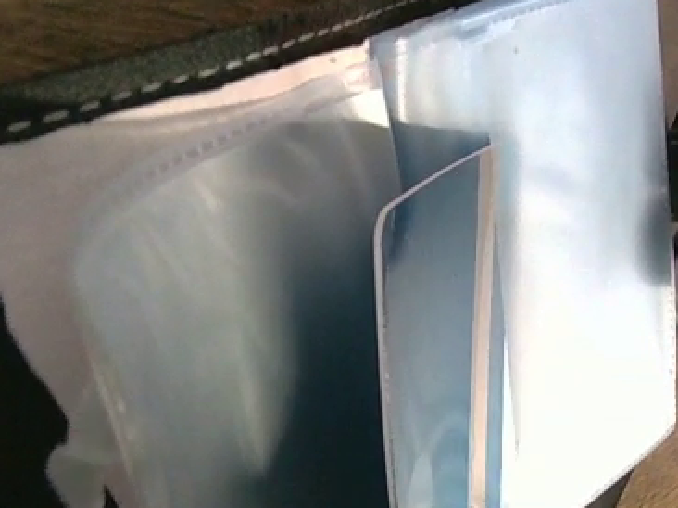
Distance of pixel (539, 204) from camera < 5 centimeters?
no
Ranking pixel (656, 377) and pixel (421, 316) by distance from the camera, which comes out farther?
pixel (656, 377)
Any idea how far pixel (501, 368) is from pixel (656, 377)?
5.4 centimeters
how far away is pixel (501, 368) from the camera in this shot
12.4 centimeters
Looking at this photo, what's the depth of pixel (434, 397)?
11.3 centimeters
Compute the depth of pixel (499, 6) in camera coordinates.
11.0 centimeters
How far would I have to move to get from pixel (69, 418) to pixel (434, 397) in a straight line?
5.6 centimeters
